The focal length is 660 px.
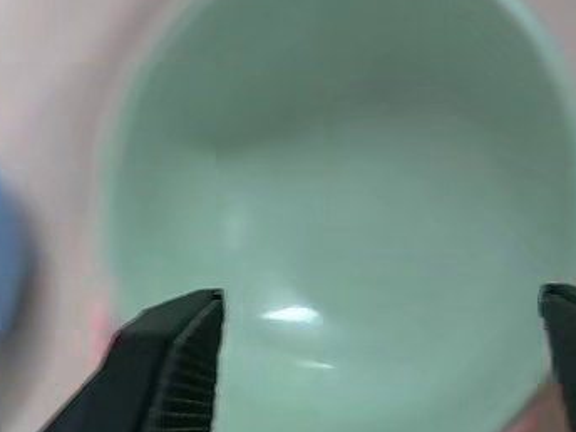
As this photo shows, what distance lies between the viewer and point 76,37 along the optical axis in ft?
1.125

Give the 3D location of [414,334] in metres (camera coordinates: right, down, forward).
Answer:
(0.036, 0.034, 0.186)

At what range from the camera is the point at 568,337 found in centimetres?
9.4

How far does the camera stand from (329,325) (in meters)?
0.199

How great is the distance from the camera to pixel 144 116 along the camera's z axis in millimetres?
193

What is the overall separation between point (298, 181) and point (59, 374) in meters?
0.157

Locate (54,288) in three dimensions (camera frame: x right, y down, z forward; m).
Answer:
(-0.106, 0.034, 0.306)

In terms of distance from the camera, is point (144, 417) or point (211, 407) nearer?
point (144, 417)

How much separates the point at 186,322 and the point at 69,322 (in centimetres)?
23.2

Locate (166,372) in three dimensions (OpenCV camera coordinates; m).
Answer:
(-0.013, 0.017, 0.072)

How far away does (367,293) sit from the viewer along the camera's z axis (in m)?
0.195

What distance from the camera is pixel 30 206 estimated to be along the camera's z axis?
1.073 ft

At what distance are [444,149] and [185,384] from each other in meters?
0.134

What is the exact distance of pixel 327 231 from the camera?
0.203 meters

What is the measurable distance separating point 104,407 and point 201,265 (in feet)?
0.444

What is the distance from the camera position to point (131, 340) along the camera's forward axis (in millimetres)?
79

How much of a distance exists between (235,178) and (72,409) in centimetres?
14.4

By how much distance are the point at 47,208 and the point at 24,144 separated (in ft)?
0.138

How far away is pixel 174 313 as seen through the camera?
0.088m
